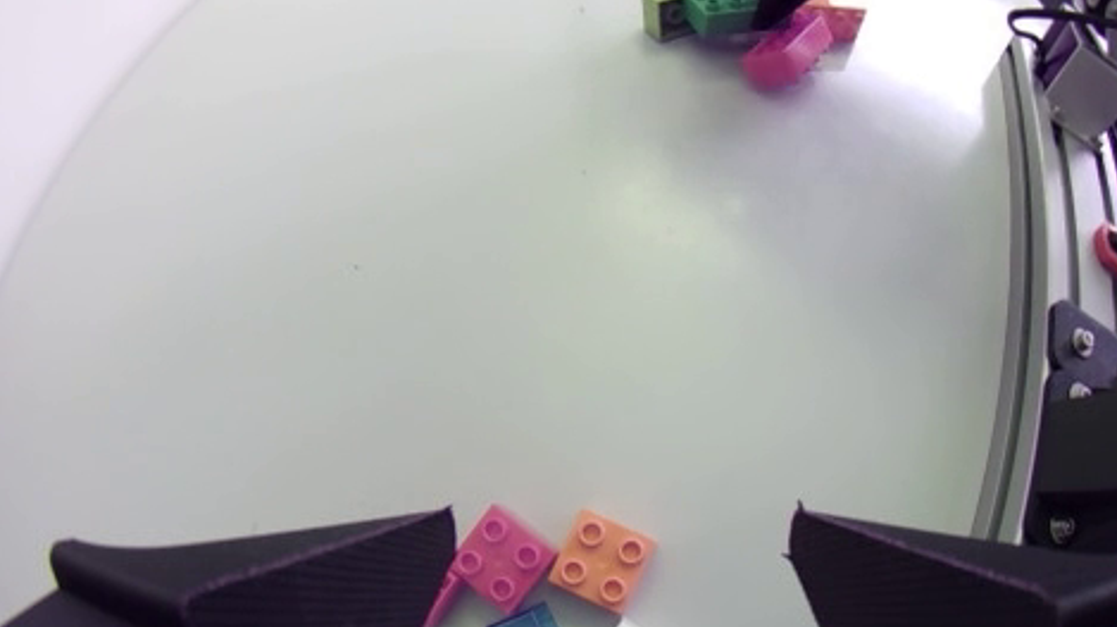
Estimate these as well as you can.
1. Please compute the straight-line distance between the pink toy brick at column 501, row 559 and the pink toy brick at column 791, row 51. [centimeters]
30.9 cm.
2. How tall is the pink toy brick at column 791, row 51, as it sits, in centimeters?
2.6 cm.
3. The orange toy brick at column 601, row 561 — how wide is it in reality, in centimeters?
3.1 cm.
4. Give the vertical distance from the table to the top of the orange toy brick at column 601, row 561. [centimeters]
2.3 cm.
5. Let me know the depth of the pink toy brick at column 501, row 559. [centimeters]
19.3 cm.
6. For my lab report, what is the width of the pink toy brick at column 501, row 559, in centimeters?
3.0 cm.
